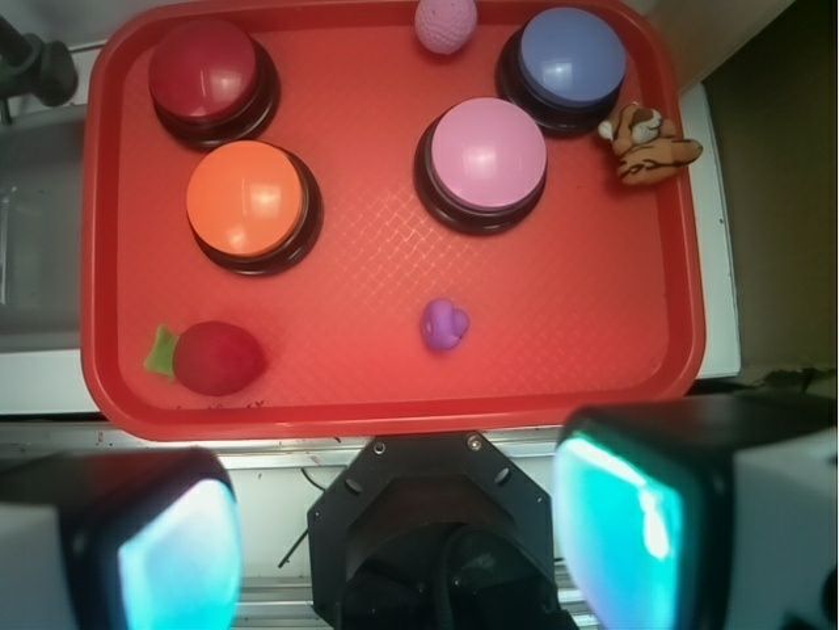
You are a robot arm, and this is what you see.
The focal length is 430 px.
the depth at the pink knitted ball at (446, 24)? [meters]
about 0.266 meters

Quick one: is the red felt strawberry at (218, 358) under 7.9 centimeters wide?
yes

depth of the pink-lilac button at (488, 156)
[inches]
about 10.0 inches

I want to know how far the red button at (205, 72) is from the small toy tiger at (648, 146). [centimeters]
about 28.1 centimeters

